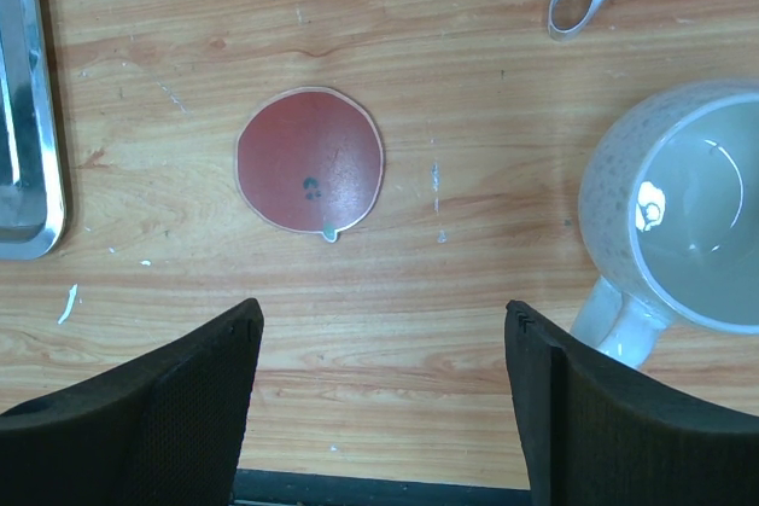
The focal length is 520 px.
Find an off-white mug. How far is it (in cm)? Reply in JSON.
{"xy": [739, 198], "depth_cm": 24.0}
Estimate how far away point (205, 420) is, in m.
0.105
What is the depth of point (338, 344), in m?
0.304
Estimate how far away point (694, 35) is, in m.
0.237
